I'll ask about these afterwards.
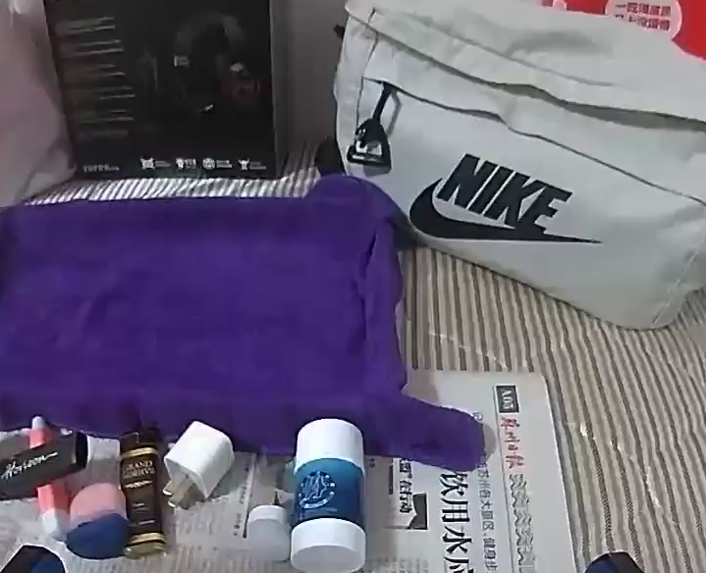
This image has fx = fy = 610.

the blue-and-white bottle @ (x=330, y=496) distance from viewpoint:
10.8 inches
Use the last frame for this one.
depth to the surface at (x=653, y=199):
14.6 inches
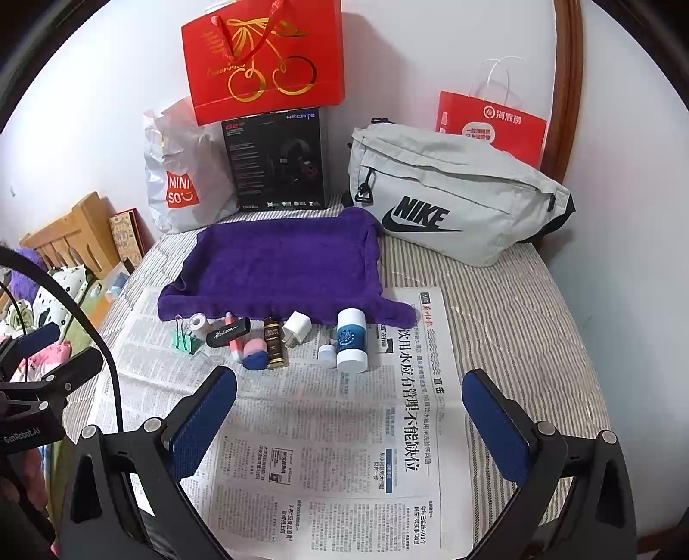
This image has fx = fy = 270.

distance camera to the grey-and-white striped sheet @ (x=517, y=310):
14.4 inches
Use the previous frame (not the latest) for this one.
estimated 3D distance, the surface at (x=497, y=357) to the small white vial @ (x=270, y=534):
7.8 inches
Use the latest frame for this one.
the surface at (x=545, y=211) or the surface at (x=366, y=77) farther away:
the surface at (x=366, y=77)
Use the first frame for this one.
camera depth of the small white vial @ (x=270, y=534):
10.8 inches
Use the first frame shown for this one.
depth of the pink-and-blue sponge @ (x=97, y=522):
10.5 inches
